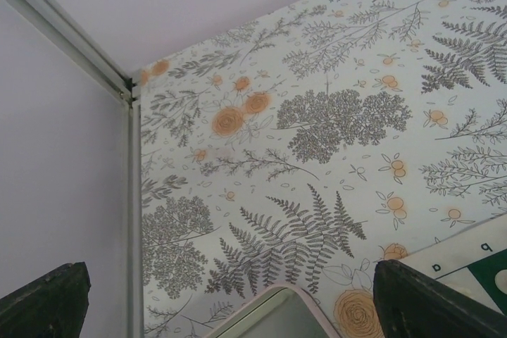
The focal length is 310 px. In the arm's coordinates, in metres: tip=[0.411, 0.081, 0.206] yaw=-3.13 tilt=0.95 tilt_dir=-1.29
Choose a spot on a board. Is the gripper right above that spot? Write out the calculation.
Board: at (472, 262)
Going straight down, the gripper lands at: (305, 303)
Error right in the image ≈ 0.124 m
Error up in the image ≈ 0.027 m
Image right, in the arm's axes = (cos(yaw), sin(yaw)) = (cos(-3.13), sin(-3.13)) = (-1.000, -0.012)
Image up, in the arm's axes = (-sin(yaw), cos(yaw)) = (0.012, -1.000)
Move = error right · image right + error up · image up = 0.124 · (-1.000, -0.012) + 0.027 · (0.012, -1.000) = (-0.124, -0.028) m
Target = tip + move = (0.411, 0.081) + (-0.124, -0.028) = (0.287, 0.053) m
Distance to move = √((-0.124)² + (-0.028)²) = 0.127 m
Lined up (within 0.02 m)? 0.127 ≥ 0.02, so no
